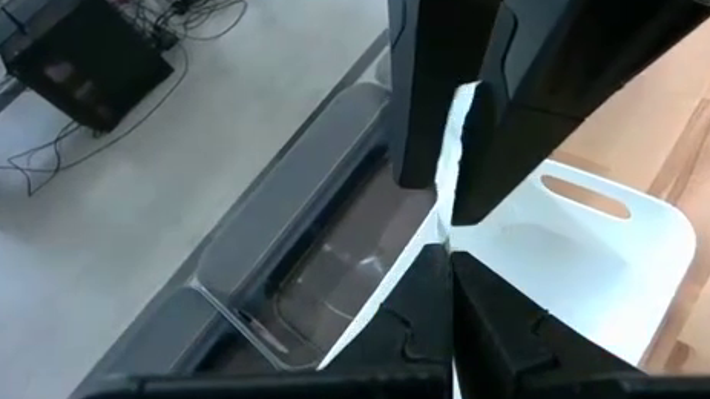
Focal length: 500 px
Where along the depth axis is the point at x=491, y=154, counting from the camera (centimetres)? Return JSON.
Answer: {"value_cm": 10.3}
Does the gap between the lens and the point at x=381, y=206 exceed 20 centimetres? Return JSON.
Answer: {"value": true}
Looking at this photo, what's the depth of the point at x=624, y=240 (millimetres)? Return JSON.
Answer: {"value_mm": 285}
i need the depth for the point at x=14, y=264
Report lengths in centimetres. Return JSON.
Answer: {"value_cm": 227.7}
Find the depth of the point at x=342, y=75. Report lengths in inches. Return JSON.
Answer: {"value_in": 81.2}
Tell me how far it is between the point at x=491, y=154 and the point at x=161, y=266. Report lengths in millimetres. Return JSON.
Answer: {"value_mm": 1942}
